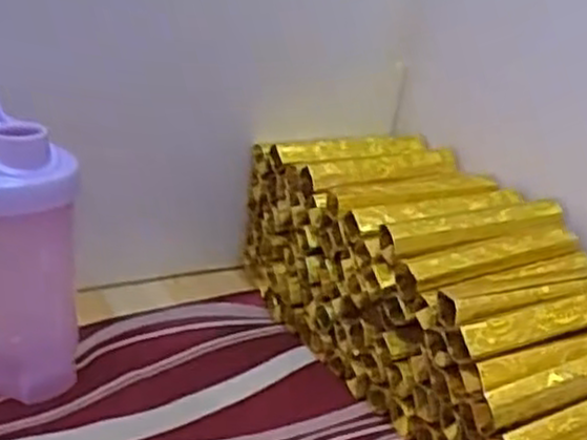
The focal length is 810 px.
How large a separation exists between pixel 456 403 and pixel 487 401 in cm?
3.6

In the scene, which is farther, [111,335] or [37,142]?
[111,335]

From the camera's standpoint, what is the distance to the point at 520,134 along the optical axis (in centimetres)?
77.0

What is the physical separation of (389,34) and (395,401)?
29.7cm

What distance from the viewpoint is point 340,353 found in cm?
55.8

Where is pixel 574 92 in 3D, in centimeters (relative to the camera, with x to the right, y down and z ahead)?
(25.4, -11.5, 73.0)

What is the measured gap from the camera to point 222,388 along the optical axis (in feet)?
1.740

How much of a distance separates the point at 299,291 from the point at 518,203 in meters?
0.170

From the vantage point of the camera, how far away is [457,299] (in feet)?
1.512

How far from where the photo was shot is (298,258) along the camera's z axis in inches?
23.96

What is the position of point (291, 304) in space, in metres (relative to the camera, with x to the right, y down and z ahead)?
(-0.002, 0.063, 0.608)

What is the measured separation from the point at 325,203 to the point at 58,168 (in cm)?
19.1

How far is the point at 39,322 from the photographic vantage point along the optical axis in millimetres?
522

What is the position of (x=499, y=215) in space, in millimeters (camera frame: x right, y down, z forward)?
(138, -3, 539)

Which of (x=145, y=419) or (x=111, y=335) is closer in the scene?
(x=145, y=419)

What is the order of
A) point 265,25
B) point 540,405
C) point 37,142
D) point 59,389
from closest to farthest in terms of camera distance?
point 540,405 → point 37,142 → point 59,389 → point 265,25

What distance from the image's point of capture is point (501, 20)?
61.9cm

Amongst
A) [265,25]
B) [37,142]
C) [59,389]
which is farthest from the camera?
[265,25]

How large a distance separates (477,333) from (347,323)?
0.129m

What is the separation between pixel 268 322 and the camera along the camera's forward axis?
62.7 cm

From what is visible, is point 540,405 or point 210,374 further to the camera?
point 210,374

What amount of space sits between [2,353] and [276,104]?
0.375 m

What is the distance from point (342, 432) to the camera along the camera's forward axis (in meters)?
0.501
